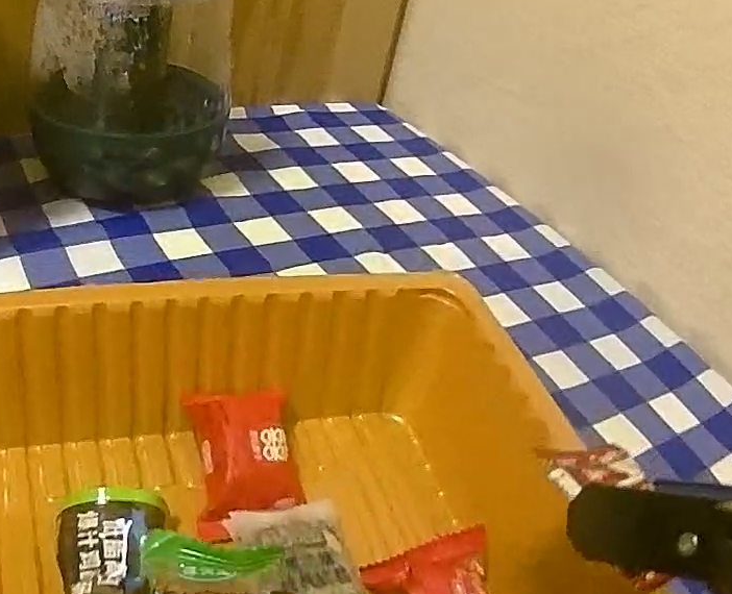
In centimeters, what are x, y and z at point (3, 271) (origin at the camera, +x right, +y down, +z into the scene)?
(-19.6, -1.8, 39.3)

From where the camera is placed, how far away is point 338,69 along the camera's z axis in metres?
0.66

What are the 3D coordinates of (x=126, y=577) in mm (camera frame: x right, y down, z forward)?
(-81, 97, 246)

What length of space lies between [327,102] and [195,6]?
0.893 ft

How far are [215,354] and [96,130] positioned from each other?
179 millimetres

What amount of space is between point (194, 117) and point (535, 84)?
270 millimetres

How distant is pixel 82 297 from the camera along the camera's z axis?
0.30 meters

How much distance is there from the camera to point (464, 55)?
0.63 m

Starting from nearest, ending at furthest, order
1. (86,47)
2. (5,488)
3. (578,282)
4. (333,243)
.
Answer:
(5,488)
(86,47)
(333,243)
(578,282)

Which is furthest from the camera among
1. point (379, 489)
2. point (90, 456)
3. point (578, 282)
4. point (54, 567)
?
point (578, 282)

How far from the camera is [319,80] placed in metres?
0.66

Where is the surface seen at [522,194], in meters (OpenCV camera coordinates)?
(0.126, -0.083, 0.611)

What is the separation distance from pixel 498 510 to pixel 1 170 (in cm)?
38.1

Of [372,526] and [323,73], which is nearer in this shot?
[372,526]

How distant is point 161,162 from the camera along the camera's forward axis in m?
0.45

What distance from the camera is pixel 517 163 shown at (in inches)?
23.87

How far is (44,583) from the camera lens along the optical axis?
256 millimetres

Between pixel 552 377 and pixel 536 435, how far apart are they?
0.445ft

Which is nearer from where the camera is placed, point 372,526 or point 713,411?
point 372,526

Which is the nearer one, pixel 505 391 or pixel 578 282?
pixel 505 391

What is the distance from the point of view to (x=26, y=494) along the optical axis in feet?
0.94

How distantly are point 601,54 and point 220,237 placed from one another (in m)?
0.30

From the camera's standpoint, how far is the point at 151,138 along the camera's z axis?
43.3 centimetres
